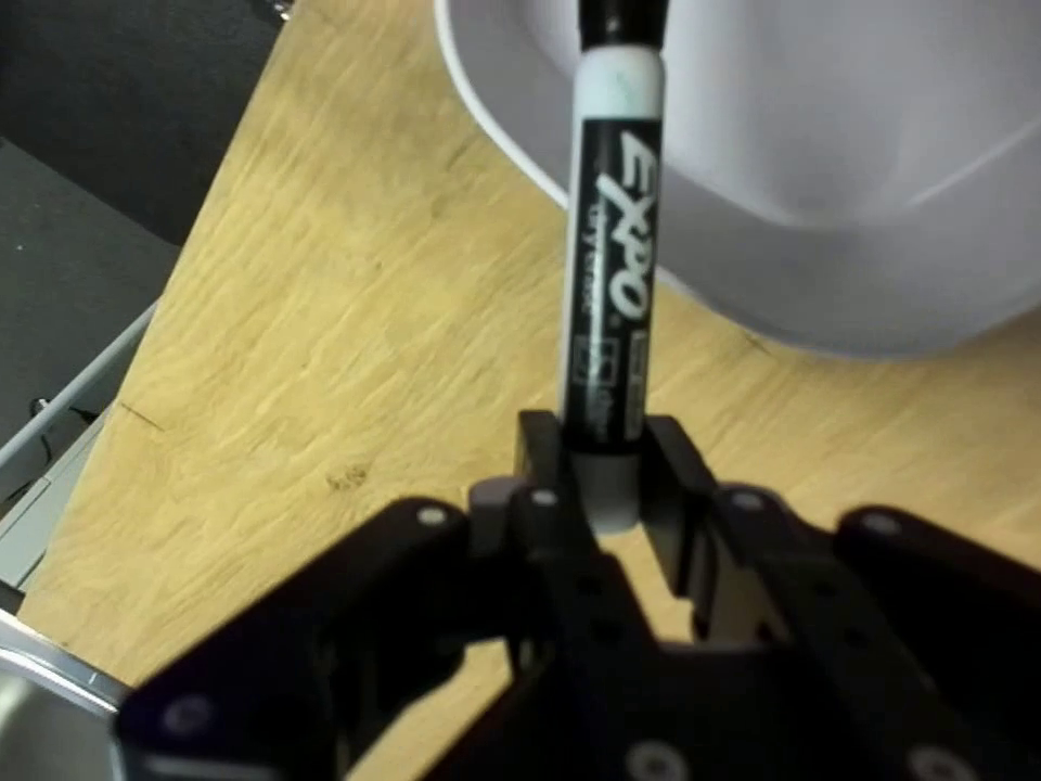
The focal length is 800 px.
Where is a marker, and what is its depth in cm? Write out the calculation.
Pixel: (619, 79)
Opposite edges: (566, 263), (654, 268)
Size in pixels = sqrt((654 - 566)^2 + (268 - 263)^2) = 88 px
Actual size: about 1.7 cm
Depth = focal length * actual size / size in pixels = 800 * 1.7 / 88 = 15.5 cm
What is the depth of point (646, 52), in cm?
14.9
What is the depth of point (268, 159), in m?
0.297
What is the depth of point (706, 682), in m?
0.093
